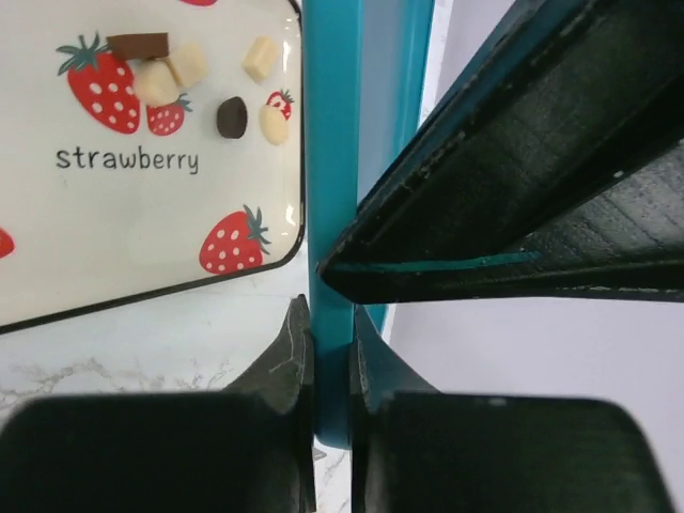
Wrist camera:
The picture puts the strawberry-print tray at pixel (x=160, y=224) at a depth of 33 centimetres.
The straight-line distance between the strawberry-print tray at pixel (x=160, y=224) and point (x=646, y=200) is 33 centimetres.
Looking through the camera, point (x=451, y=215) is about 7 centimetres away.
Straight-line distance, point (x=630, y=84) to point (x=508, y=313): 61 centimetres.
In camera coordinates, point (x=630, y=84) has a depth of 6 centimetres.
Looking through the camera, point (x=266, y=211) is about 42 centimetres away.
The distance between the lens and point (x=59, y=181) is 27 centimetres.
